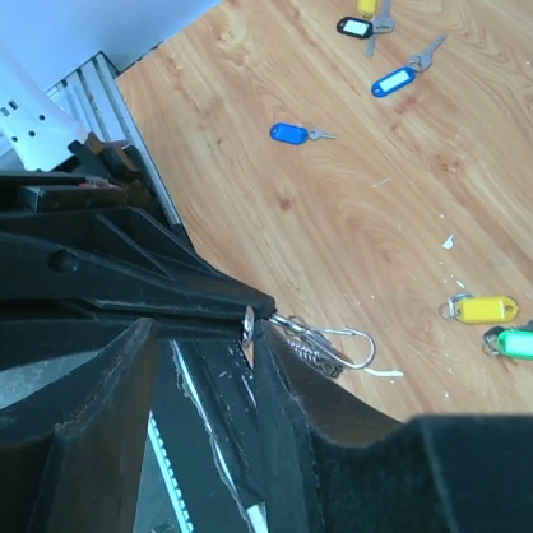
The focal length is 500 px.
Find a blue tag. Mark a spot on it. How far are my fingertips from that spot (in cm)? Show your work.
Where the fingertips would meet: pixel (202, 332), depth ≈ 14.9 cm
Blue tag: pixel (399, 78), depth ≈ 54.5 cm
Forward = object depth - fingertip depth = 54.5 - 14.9 = 39.6 cm
Right of the fingertips ≈ 20.0 cm
Down from the fingertips ≈ -22.8 cm
Total distance = √(forward² + right² + down²) = √(39.6² + 20.0² + (-22.8)²) = 49.9 cm
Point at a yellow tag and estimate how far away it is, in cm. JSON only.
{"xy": [499, 309], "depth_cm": 42.8}
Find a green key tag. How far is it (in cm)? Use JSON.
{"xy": [515, 343], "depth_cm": 41.2}
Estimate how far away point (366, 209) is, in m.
0.514
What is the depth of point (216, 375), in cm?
51.8
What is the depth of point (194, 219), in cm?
59.6
